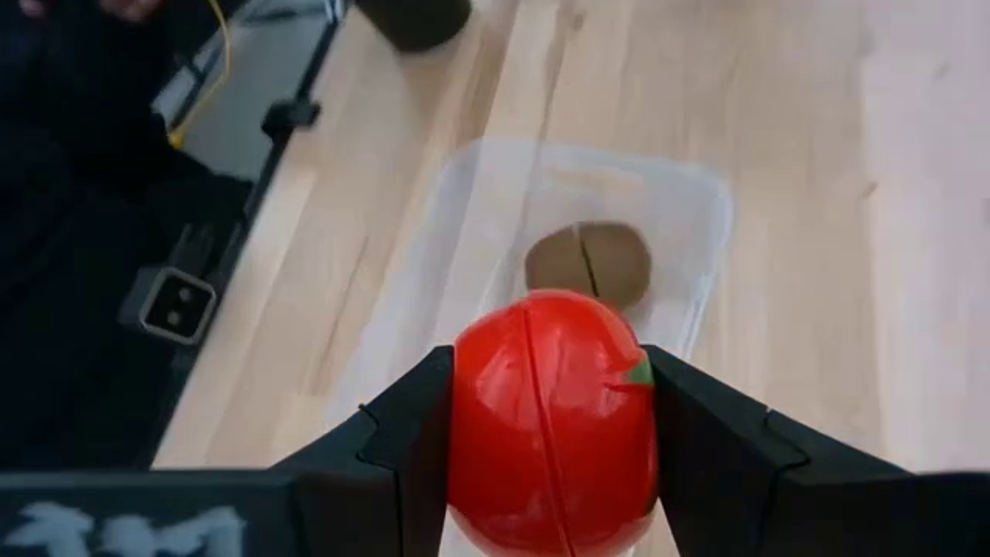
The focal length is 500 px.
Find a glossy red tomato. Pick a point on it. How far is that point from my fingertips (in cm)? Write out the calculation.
Where the fingertips would meet: pixel (546, 364), depth ≈ 10.9 cm
Glossy red tomato: pixel (551, 488), depth ≈ 8.1 cm
Forward = object depth - fingertip depth = 8.1 - 10.9 = -2.8 cm
Right of the fingertips ≈ -0.2 cm
Down from the fingertips ≈ 1.6 cm
Distance = √(forward² + right² + down²) = √((-2.8)² + (-0.2)² + 1.6²) = 3.2 cm
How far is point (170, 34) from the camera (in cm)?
59.3
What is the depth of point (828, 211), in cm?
26.3
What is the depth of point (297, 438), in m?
0.307
